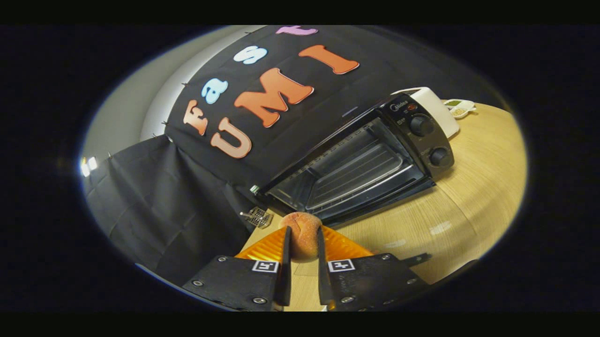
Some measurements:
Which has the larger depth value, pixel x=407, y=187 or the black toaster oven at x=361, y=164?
That would be the black toaster oven at x=361, y=164.
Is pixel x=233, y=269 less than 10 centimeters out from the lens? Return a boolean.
True
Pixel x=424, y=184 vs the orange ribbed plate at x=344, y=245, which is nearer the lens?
The orange ribbed plate at x=344, y=245 is the nearer one.
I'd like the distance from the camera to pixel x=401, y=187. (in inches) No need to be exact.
Around 9 inches.
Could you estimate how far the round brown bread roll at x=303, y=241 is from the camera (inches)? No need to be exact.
I'd estimate 5 inches.
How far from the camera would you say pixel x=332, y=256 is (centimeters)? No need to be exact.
Looks like 9 centimeters.
